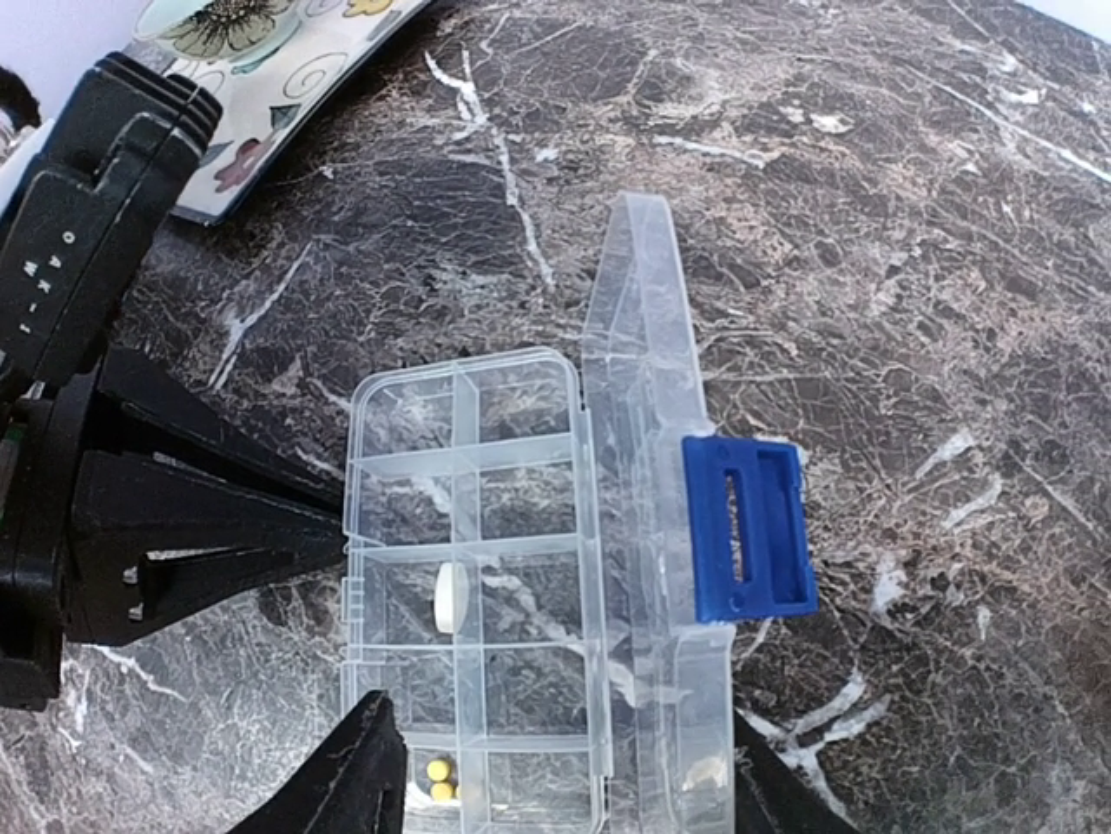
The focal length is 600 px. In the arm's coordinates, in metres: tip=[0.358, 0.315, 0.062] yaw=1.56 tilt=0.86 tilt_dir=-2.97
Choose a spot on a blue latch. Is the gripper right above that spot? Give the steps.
Blue latch: at (754, 574)
Spot straight below the gripper: (584, 699)
Offset right in the image ~ 0.034 m
Offset up in the image ~ 0.020 m
Image right, in the arm's axes = (cos(yaw), sin(yaw)) = (cos(1.56), sin(1.56)) = (0.011, 1.000)
Image up, in the arm's axes = (-sin(yaw), cos(yaw)) = (-1.000, 0.011)
Move = offset right * image right + offset up * image up = 0.034 * (0.011, 1.000) + 0.020 * (-1.000, 0.011) = (-0.020, 0.034) m
Target = tip + move = (0.358, 0.315) + (-0.020, 0.034) = (0.338, 0.349) m
Length of the move = sqrt((-0.020)**2 + 0.034**2) = 0.039 m
Lined up (within 0.02 m)? 0.039 >= 0.02, so no
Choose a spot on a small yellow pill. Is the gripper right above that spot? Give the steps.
Small yellow pill: at (438, 768)
Spot straight below the gripper: (584, 699)
Offset right in the image ~ -0.039 m
Offset up in the image ~ -0.020 m
Image right, in the arm's axes = (cos(yaw), sin(yaw)) = (cos(1.56), sin(1.56)) = (0.011, 1.000)
Image up, in the arm's axes = (-sin(yaw), cos(yaw)) = (-1.000, 0.011)
Move = offset right * image right + offset up * image up = -0.039 * (0.011, 1.000) + (-0.020) * (-1.000, 0.011) = (0.020, -0.039) m
Target = tip + move = (0.358, 0.315) + (0.020, -0.039) = (0.378, 0.276) m
Length of the move = sqrt(0.020**2 + (-0.039)**2) = 0.044 m
Lined up (within 0.02 m)? 0.044 >= 0.02, so no
